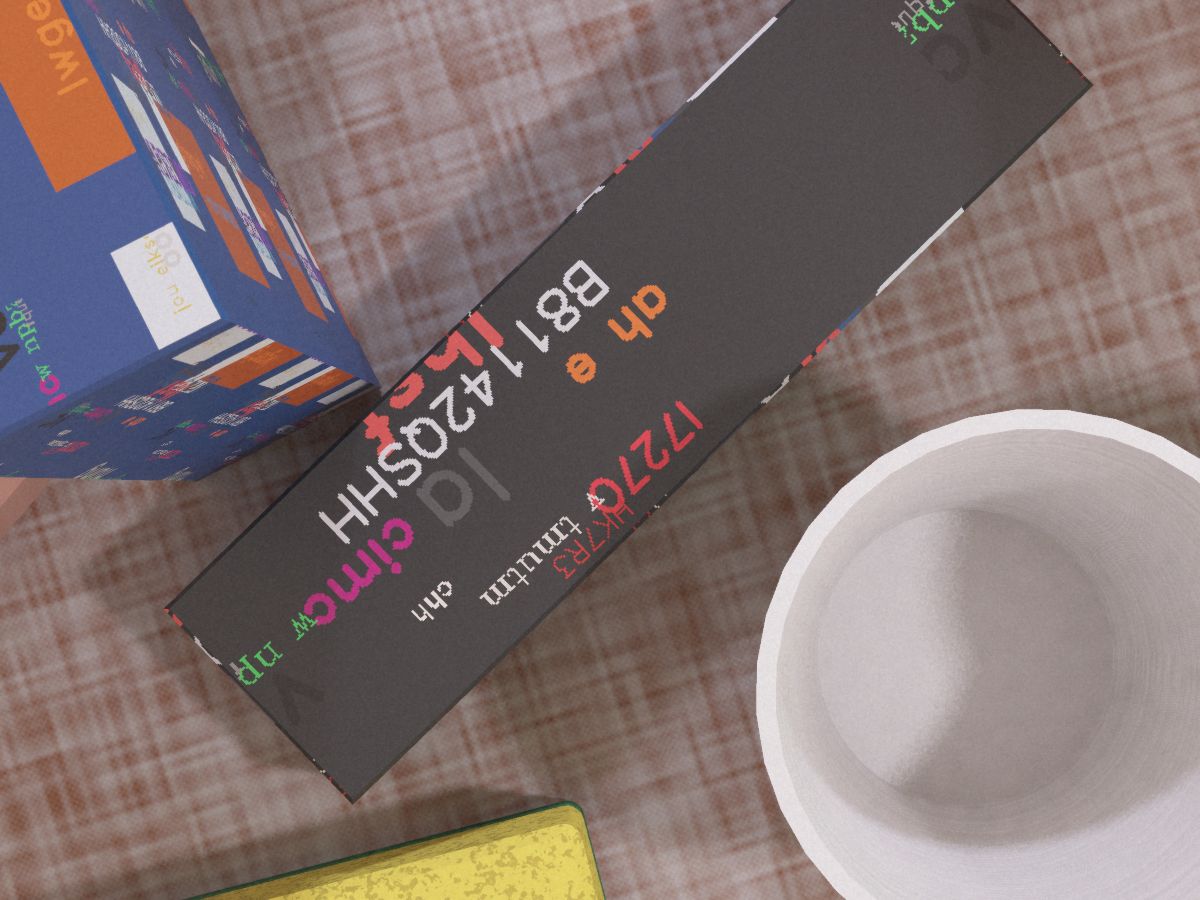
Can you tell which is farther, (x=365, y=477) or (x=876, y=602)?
(x=876, y=602)

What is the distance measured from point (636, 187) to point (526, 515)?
6.0 centimetres

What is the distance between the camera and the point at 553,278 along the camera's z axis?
422 millimetres

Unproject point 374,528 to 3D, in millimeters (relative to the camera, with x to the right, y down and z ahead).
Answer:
(-39, 14, 421)

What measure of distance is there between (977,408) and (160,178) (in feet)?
0.708

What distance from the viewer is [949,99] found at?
1.384ft

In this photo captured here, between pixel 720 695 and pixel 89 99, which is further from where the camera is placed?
pixel 720 695

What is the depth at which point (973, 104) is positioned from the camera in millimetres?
422

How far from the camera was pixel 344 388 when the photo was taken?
1.381 feet

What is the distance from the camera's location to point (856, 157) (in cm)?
42.2

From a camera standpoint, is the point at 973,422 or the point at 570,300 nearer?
the point at 973,422

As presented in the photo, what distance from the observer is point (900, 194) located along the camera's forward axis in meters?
0.422

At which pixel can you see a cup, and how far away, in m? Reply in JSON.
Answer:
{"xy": [995, 668], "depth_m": 0.451}

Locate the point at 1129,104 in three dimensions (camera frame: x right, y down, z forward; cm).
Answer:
(10.0, -6.5, 45.7)

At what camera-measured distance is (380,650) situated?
0.421 m

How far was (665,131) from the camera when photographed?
1.385 feet

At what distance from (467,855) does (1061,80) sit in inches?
6.70

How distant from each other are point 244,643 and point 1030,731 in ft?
0.480
